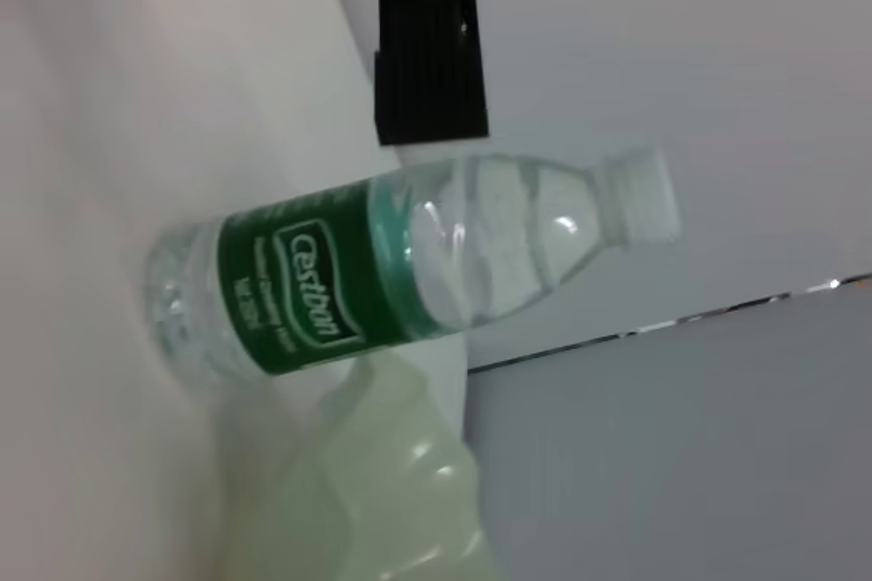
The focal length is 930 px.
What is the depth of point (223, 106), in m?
0.42
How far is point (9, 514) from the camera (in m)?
0.23
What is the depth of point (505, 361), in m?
0.83
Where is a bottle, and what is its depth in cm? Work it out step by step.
Pixel: (425, 251)
Endpoints: (150, 319), (673, 190)
Size in the image = √((673 − 150)² + (319 − 190)²) = 539 px
True size ≈ 17.5 cm
Distance from the camera = focal length × true size / size in the image = 930 × 17.5 / 539 = 30.2 cm
